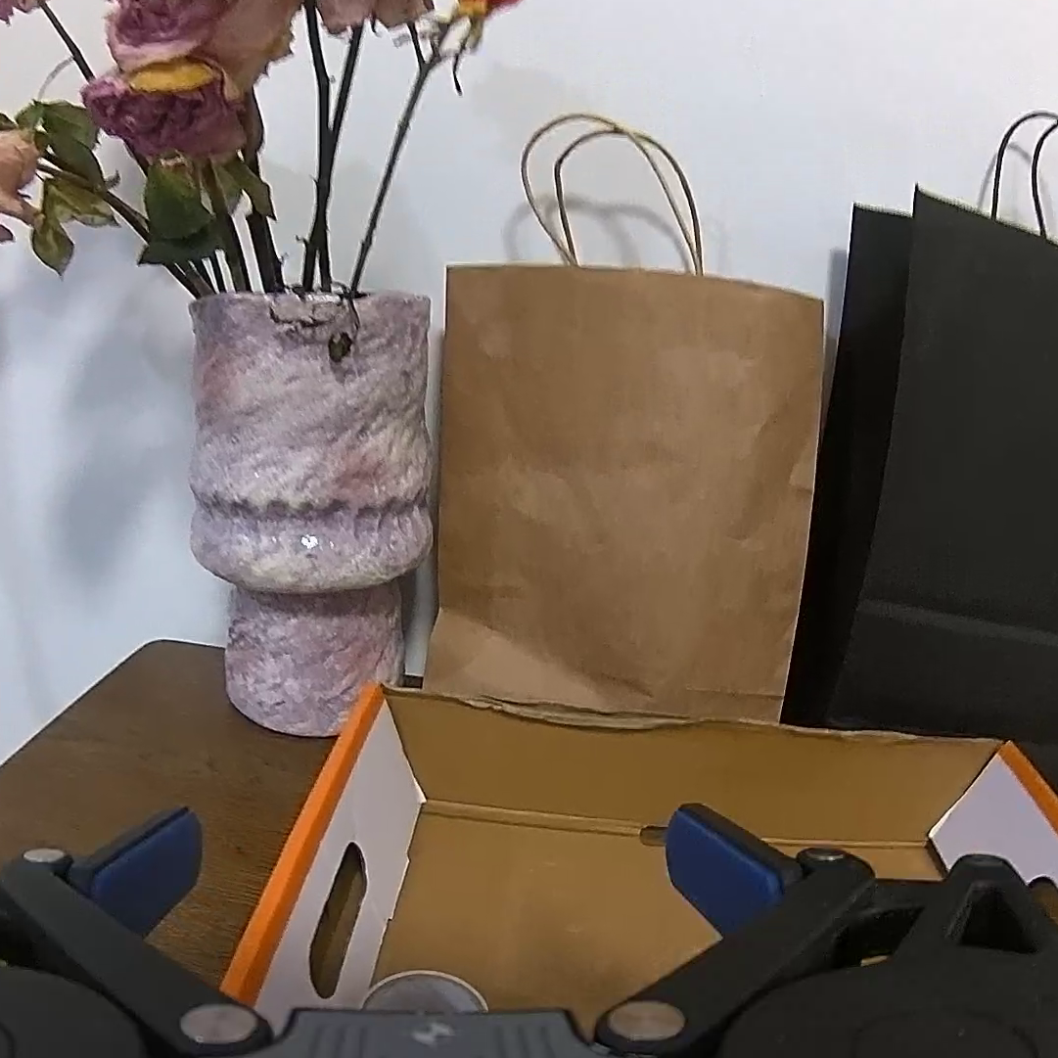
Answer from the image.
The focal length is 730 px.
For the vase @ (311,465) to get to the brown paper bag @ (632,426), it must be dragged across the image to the right.
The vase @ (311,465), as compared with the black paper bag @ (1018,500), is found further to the left in the image.
